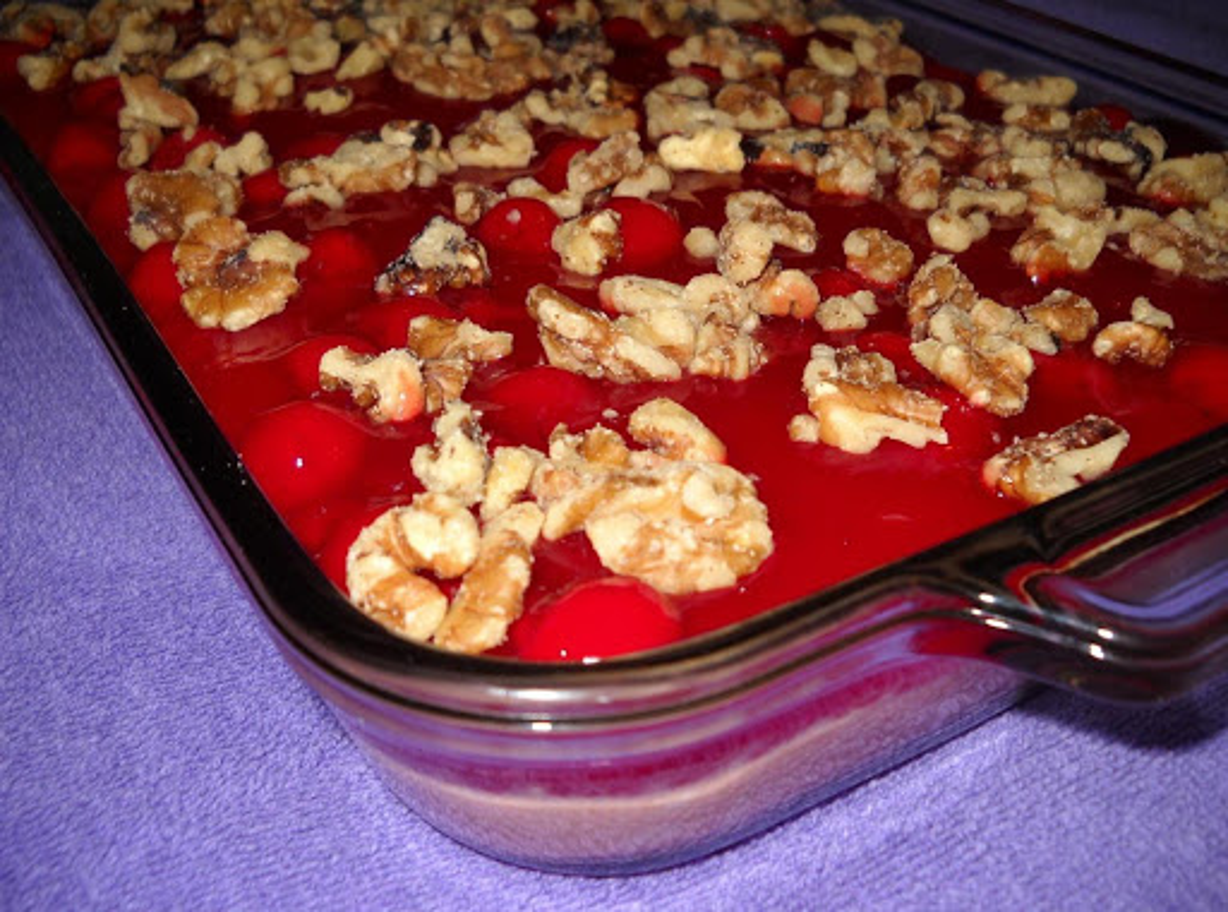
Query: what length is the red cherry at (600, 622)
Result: 1.8 centimeters
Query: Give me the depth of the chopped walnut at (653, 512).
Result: 23.1 centimeters
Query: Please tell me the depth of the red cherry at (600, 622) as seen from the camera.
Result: 21.6 centimeters
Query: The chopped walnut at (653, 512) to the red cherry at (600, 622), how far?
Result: 2.0 centimeters
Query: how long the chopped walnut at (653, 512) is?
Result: 2.9 centimeters
